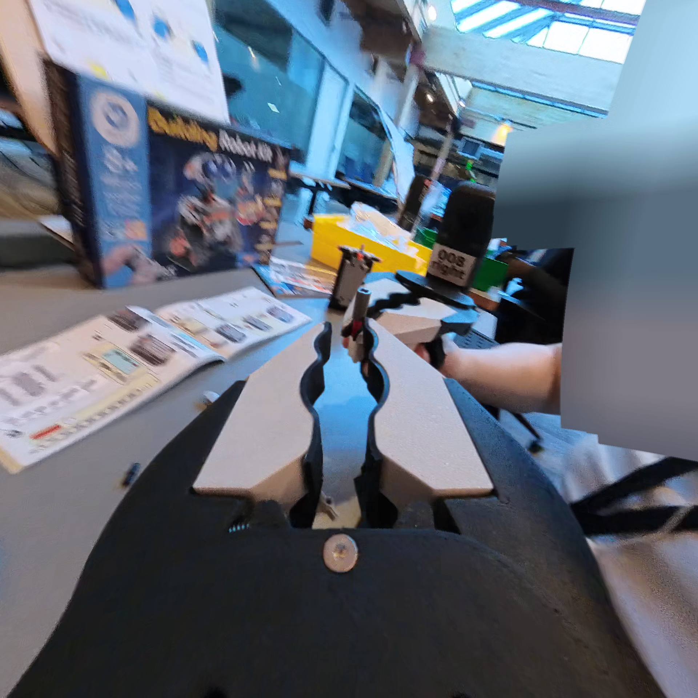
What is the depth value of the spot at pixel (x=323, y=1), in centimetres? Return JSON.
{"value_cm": 462.7}

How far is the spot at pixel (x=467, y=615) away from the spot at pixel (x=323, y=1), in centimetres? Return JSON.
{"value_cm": 719.7}

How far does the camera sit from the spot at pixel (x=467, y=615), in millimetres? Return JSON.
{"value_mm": 43}

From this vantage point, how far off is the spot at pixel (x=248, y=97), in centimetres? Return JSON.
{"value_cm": 447.4}

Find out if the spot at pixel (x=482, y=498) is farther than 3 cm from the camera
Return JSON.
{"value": true}

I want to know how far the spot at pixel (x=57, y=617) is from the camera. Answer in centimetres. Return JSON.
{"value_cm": 14.7}

